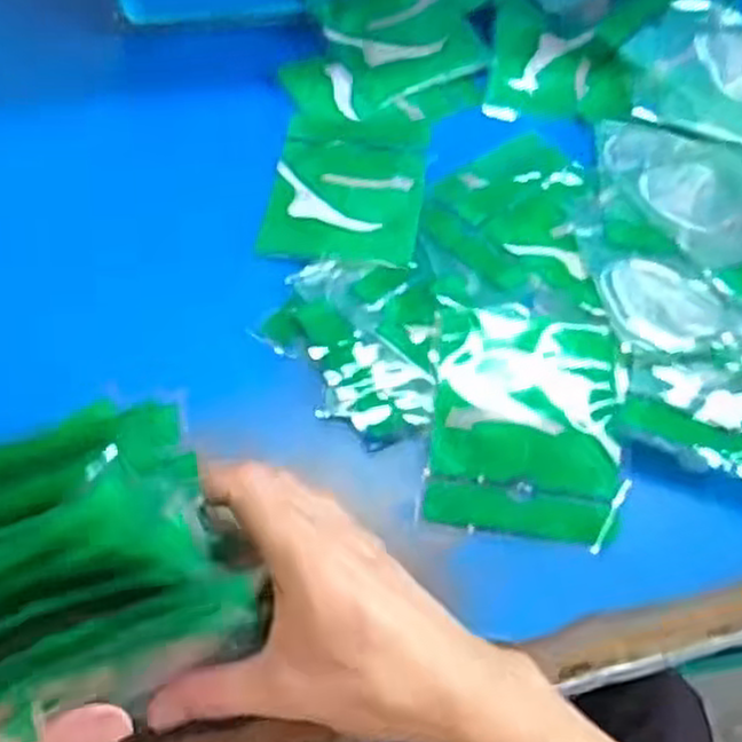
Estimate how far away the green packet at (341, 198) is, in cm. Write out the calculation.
Edges: (271, 189), (423, 189)
True span ≈ 10.2 cm
Span in the image = 423 - 271 = 152 px
Focal length ≈ 850 px
Depth = focal length · true span / span in the image = 850 · 10.2 / 152 = 57.0 cm
